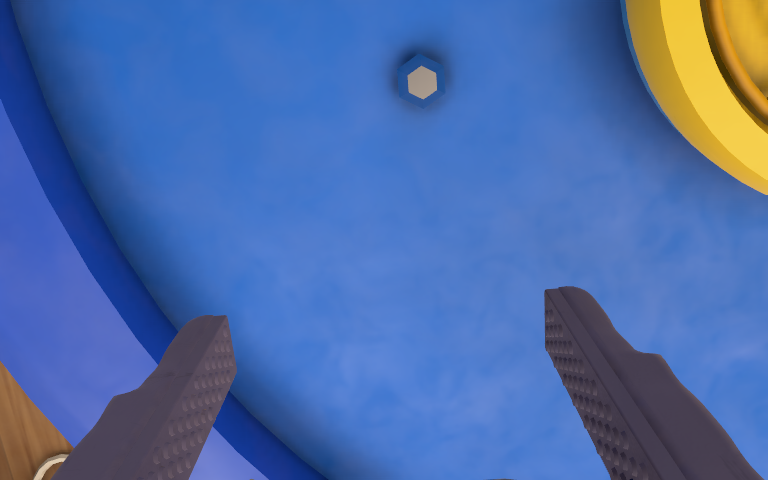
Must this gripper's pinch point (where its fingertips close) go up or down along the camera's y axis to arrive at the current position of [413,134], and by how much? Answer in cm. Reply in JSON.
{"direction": "up", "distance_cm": 8.6}

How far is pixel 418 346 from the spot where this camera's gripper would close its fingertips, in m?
0.259

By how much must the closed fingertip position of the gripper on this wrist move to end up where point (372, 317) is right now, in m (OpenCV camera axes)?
(-0.008, 0.026, 0.248)

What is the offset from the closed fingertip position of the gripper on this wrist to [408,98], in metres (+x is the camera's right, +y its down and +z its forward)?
(0.013, -0.103, 0.192)

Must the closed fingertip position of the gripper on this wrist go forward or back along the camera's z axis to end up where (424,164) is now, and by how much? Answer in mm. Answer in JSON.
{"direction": "forward", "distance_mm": 218}

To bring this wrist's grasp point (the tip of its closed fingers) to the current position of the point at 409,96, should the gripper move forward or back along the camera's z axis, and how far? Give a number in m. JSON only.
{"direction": "forward", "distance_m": 0.190}

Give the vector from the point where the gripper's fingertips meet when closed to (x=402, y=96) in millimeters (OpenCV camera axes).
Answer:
(10, -104, 192)

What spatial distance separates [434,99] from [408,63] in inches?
0.96

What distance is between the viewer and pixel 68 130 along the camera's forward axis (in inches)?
14.99

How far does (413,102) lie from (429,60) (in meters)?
0.024

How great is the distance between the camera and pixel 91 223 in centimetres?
38.4

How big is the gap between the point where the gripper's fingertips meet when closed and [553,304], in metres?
0.043

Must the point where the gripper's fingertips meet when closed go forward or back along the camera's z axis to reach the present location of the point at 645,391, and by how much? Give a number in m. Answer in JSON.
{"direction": "back", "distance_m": 0.054}

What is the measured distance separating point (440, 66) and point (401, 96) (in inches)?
1.06

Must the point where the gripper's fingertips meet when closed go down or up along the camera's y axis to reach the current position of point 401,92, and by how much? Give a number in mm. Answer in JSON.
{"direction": "up", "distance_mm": 106}

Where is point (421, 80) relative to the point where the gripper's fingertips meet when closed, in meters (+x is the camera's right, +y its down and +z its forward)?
(0.020, -0.111, 0.184)

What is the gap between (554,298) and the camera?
0.156 meters

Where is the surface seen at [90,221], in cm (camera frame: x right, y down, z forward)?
(-17.6, -1.1, 38.4)

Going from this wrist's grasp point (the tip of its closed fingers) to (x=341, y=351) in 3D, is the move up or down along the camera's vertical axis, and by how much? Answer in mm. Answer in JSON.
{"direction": "down", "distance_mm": 50}

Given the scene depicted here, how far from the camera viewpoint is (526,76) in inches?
14.55
